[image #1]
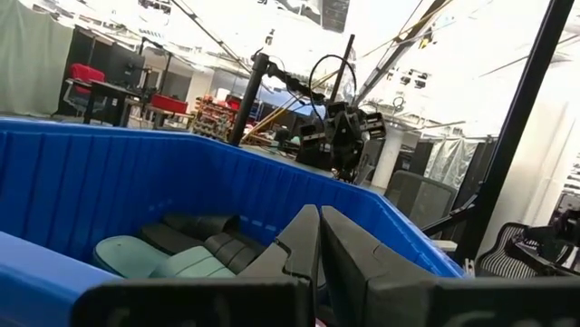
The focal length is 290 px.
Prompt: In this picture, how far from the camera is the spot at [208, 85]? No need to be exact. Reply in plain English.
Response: From the look of it, the spot at [208, 85] is 495 cm from the camera.

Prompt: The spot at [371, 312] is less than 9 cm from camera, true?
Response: Yes

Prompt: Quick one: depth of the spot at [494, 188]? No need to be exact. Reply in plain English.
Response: Along the camera's viewing axis, the spot at [494, 188] is 68 cm out.

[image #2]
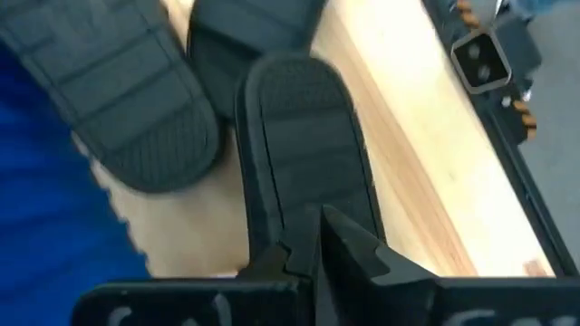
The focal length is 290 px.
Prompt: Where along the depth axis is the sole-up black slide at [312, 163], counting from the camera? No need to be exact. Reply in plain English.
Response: The distance between the lens and the sole-up black slide at [312, 163] is 18 cm.

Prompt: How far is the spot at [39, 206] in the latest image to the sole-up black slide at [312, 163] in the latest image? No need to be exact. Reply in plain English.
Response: A string stretched from the spot at [39, 206] in the latest image to the sole-up black slide at [312, 163] in the latest image would measure 16 cm.

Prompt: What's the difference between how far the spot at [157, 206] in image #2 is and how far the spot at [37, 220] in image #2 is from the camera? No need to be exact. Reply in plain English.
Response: From the camera, the spot at [157, 206] in image #2 is more distant than the spot at [37, 220] in image #2 by 9 cm.

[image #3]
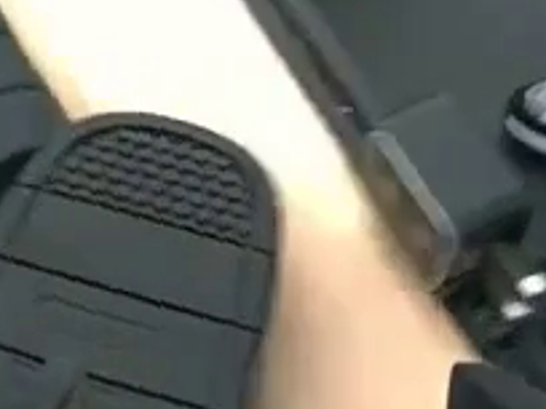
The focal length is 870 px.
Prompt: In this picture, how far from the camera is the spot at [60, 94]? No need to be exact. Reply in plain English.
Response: The estimated depth of the spot at [60, 94] from the camera is 34 cm.

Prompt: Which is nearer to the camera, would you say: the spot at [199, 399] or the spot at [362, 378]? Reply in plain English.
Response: Between the spot at [199, 399] and the spot at [362, 378], the one closer to the camera is the spot at [199, 399].

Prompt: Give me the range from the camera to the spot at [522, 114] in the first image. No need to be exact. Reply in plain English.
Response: The camera is separated from the spot at [522, 114] in the first image by 62 cm.

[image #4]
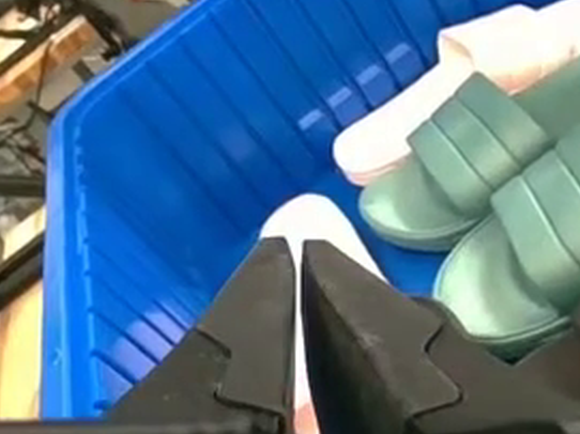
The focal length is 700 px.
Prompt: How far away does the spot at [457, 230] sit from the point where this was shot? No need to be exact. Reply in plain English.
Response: The spot at [457, 230] is at a depth of 48 cm.

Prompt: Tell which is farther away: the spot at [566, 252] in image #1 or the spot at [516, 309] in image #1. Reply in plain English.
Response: Of the spot at [566, 252] in image #1 and the spot at [516, 309] in image #1, the more distant from the viewpoint is the spot at [566, 252] in image #1.

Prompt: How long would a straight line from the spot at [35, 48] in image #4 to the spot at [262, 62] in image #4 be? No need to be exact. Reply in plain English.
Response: The 3D distance between the spot at [35, 48] in image #4 and the spot at [262, 62] in image #4 comes to 136 cm.

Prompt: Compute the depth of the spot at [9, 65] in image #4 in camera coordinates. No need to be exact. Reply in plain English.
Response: The spot at [9, 65] in image #4 has a depth from the camera of 176 cm.

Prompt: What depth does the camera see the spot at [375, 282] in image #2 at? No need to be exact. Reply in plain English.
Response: The spot at [375, 282] in image #2 lies at roughly 6 cm from the camera.

